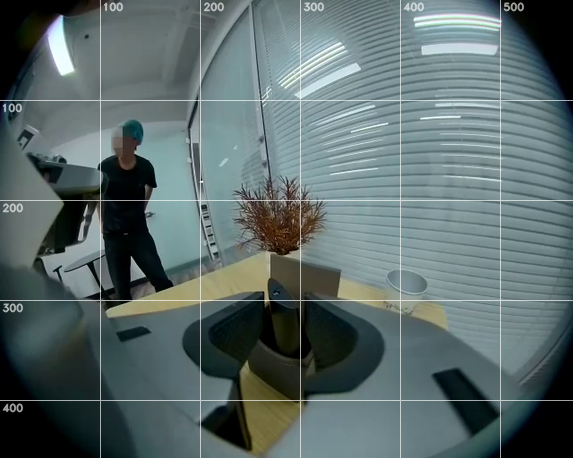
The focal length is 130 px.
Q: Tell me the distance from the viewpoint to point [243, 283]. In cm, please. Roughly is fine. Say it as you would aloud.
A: thirty-nine centimetres
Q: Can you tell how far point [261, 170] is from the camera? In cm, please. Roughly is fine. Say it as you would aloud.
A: fifty-two centimetres
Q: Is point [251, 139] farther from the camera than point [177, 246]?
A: no
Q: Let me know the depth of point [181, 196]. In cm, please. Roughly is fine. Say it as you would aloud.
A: one hundred eighty-eight centimetres
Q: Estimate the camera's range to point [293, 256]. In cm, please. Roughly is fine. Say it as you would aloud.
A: thirty-six centimetres
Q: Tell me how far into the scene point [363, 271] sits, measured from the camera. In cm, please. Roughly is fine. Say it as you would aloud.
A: thirty-four centimetres
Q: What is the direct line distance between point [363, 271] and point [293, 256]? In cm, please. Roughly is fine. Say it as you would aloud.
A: twenty-one centimetres
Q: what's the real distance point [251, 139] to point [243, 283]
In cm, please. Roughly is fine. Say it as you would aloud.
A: fifty-seven centimetres
